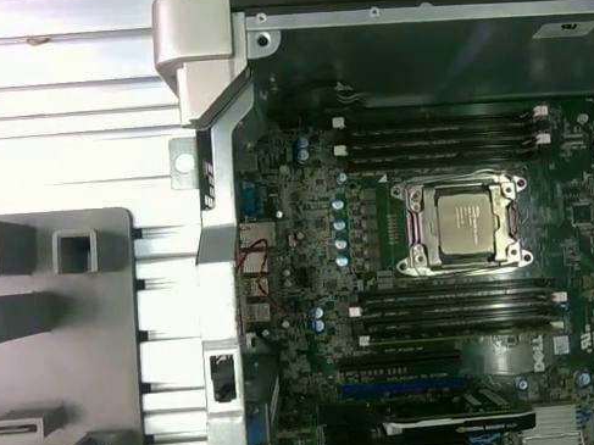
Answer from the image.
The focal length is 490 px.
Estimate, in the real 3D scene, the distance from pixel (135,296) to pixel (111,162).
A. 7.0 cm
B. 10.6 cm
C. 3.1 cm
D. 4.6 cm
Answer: B
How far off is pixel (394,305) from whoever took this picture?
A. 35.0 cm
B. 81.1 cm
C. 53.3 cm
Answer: A
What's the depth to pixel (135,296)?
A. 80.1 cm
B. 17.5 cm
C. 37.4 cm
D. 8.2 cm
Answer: C
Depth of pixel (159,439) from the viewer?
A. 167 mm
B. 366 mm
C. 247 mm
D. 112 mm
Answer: B
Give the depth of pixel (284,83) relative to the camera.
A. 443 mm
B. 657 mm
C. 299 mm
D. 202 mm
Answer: C
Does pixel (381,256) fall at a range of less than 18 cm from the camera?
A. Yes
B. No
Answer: B
